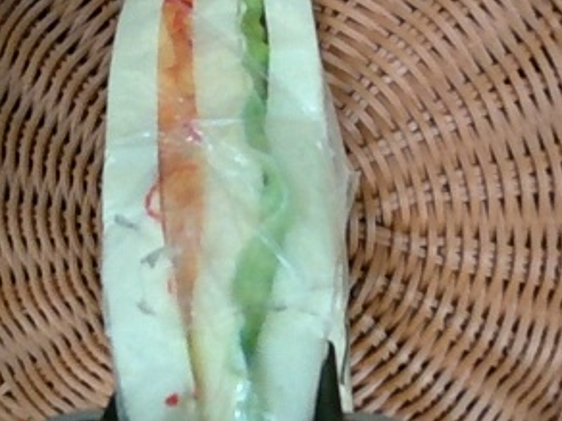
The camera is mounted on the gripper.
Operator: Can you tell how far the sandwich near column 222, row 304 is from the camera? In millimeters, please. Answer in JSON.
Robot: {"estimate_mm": 141}
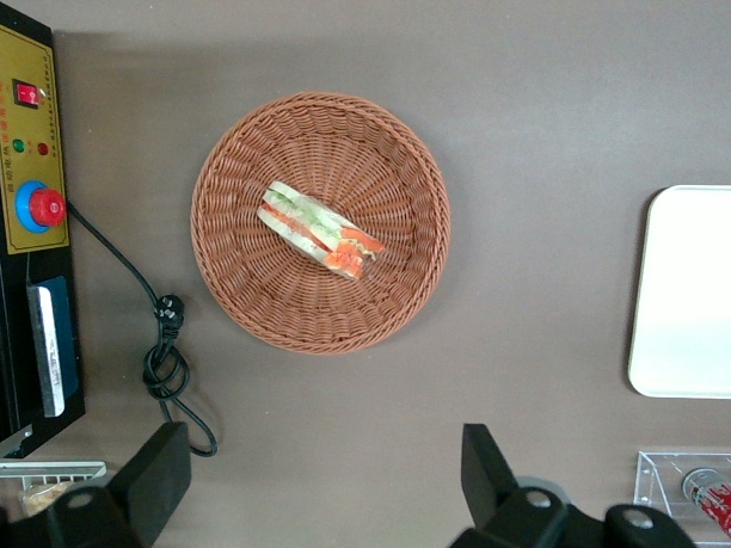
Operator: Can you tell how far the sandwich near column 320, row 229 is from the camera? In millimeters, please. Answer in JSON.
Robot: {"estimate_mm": 459}
